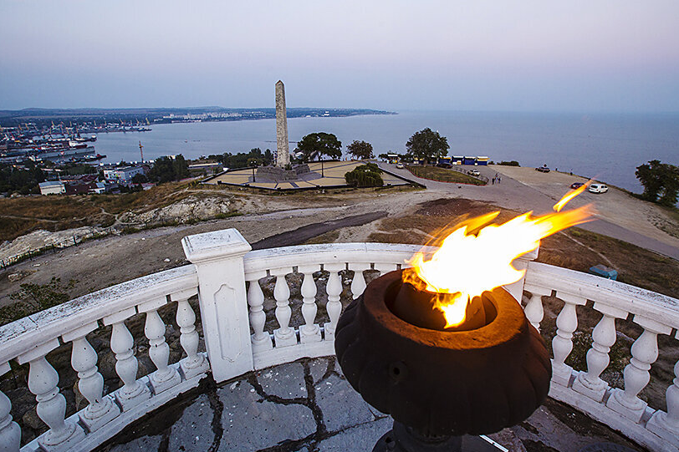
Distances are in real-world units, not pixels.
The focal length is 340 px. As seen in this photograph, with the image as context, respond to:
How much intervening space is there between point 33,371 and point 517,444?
3.11 metres

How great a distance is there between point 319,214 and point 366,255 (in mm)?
19072

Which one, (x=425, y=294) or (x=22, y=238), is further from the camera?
(x=22, y=238)

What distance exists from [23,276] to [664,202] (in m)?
47.3

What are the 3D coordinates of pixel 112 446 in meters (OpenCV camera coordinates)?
(-1.56, 1.52, 2.39)

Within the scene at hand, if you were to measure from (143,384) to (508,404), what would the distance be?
2671mm

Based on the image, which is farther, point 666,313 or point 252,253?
point 252,253

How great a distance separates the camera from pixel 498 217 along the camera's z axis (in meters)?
21.0

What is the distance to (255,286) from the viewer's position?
2.88 metres

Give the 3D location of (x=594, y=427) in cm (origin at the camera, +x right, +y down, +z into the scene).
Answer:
(188, 148, 251)

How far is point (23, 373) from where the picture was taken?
189 inches

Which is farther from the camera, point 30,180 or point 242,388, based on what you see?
point 30,180

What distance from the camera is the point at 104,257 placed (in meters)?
15.8

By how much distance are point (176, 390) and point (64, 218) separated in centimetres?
3615

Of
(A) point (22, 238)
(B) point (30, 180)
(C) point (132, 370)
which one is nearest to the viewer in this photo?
(C) point (132, 370)

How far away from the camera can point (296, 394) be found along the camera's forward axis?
2.81 m

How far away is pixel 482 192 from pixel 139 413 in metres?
31.4

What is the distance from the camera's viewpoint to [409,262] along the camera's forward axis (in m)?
2.83

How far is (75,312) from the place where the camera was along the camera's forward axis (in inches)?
81.5

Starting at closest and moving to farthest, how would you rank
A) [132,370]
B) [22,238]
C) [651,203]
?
[132,370]
[22,238]
[651,203]

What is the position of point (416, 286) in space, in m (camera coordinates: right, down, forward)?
(0.27, 0.21, 1.17)

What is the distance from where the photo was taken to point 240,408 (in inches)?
106

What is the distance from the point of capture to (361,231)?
57.4ft
